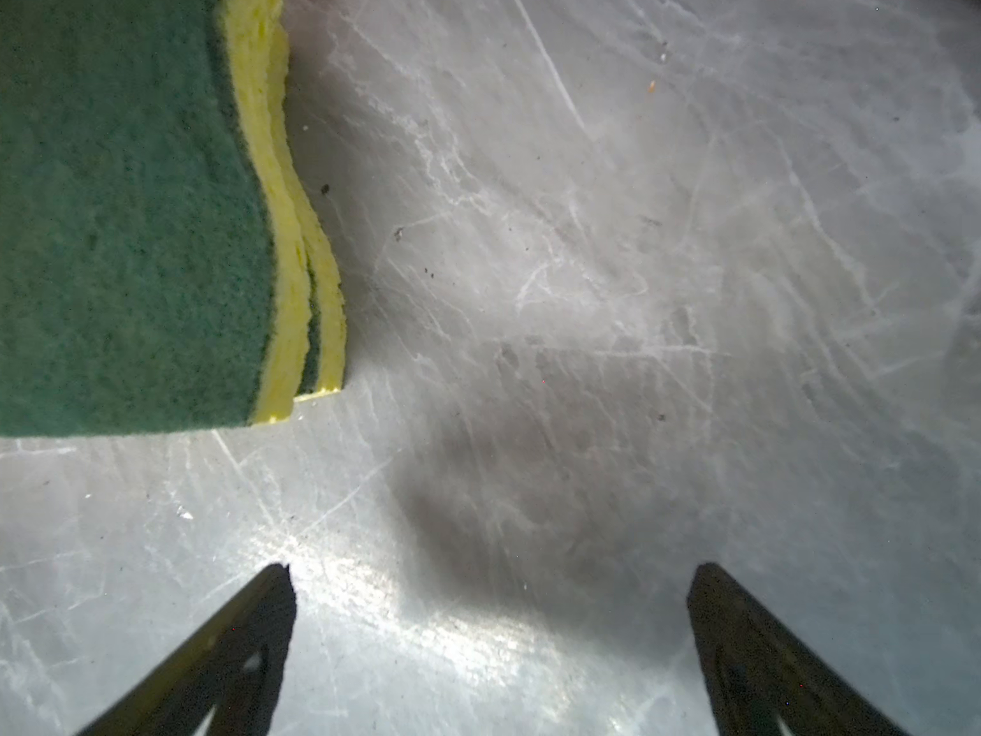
Q: Relative to the gripper's current aim, how far over and up or down is the green-topped sponge at column 148, row 248?
A: Move 69 mm to the left and 64 mm up to align with the green-topped sponge at column 148, row 248.
Q: After going 48 mm forward, am I still short of the green-topped sponge at column 148, row 248?
A: No
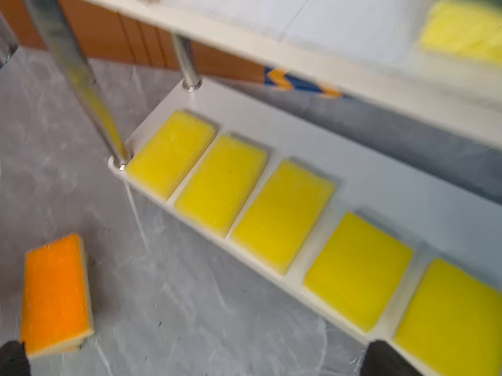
Q: After going 470 mm forward, am I still short of the orange-topped rectangular foam sponge at column 57, row 321?
A: No
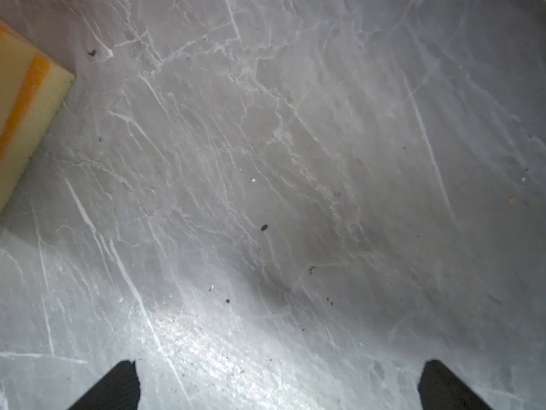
Q: After going 42 mm forward, am I still short of the orange-topped rectangular foam sponge at column 47, row 82?
A: Yes
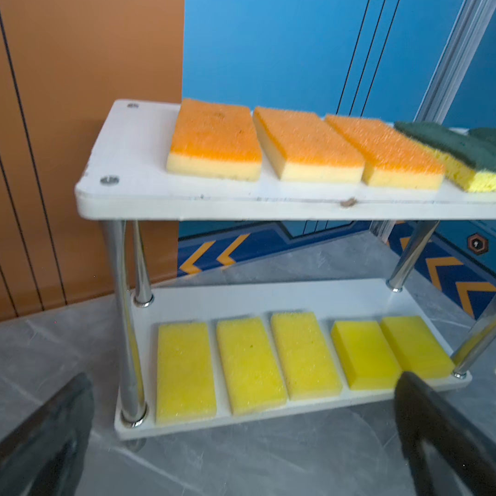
Q: After going 90 mm forward, am I still short of the green-topped sponge at column 482, row 168?
A: Yes
